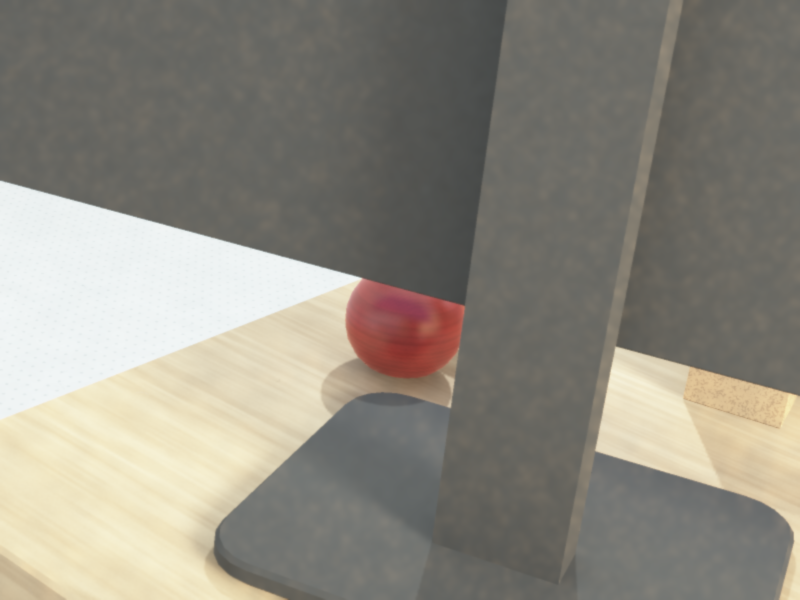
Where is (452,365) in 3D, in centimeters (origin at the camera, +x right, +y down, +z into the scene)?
(2.9, 3.6, 70.7)

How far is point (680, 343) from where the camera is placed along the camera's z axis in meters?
0.488

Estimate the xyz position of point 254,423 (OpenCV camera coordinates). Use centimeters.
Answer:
(-7.1, 6.0, 62.6)

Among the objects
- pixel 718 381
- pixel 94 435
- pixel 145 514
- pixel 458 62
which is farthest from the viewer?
pixel 718 381

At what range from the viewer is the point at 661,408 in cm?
68.7

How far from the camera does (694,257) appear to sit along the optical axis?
47.4 cm

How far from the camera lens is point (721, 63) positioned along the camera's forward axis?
1.466 feet

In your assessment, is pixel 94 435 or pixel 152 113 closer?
pixel 152 113

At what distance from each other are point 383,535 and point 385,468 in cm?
5.3

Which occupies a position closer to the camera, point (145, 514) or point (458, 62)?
point (458, 62)

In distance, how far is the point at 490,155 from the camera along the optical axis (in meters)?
0.464

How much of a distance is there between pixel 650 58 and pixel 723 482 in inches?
10.50

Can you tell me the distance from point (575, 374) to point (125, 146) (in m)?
0.222

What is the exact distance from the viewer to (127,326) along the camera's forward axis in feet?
6.811

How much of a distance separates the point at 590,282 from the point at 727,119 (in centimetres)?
7.5

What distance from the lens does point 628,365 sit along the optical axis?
73.1cm

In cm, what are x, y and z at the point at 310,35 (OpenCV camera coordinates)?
(-3.5, -10.4, 50.6)

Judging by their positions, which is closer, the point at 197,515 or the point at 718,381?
the point at 197,515

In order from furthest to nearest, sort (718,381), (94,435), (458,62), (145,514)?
(718,381)
(94,435)
(145,514)
(458,62)

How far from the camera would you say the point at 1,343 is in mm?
1976

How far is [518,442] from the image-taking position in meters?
0.500

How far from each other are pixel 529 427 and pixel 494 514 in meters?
0.044

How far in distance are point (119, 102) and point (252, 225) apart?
79mm
